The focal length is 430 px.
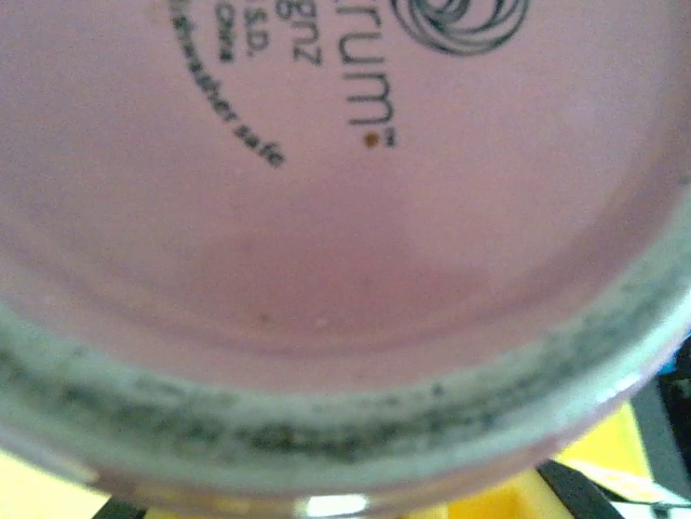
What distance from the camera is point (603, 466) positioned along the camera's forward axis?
185 millimetres

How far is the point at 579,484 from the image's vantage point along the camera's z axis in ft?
0.19

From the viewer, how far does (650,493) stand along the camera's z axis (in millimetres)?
197
